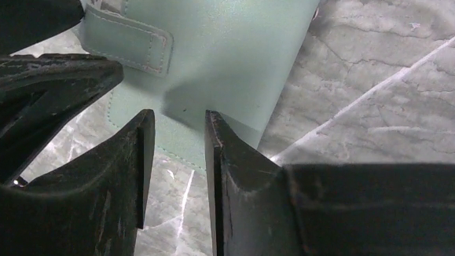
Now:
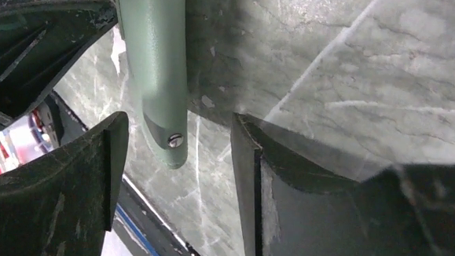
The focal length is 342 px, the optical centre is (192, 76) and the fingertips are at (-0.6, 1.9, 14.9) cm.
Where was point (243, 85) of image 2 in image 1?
[277, 111]
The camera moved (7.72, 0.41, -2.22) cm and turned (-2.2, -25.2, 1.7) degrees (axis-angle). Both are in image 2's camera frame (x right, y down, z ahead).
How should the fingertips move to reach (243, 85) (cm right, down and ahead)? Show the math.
Same point in image 1: (277, 111)
Lens distortion: small
Corrected for the turn = (277, 111) rotated by (2.2, 25.2, -1.7) degrees = (471, 99)
Parallax in x = 471 − 243 = 228 px
Pixels from centre = 471 − 192 = 279 px
Depth = (focal length × move right − pixels from centre × move ahead) ÷ parallax = (342 × 7.72 − 279 × (-2.22)) ÷ 228 = (2640.24 − (-619.38)) ÷ 228 = 3259.62 ÷ 228 = 14.3 cm
Right of the camera = (x − centre x) × depth ÷ focal length = (243 − 192) × 14.3 ÷ 342 = 2.1 cm
Down from the camera = (y − centre y) × depth ÷ focal length = (85 − 76) × 14.3 ÷ 342 = 0.4 cm
From the fingertips = (right, down, depth) − fingertips = (2.1, 0.4, 14.3) − (-0.6, 1.9, 14.9) = (2.7, -1.5, -0.6) cm
Between the fingers? maybe
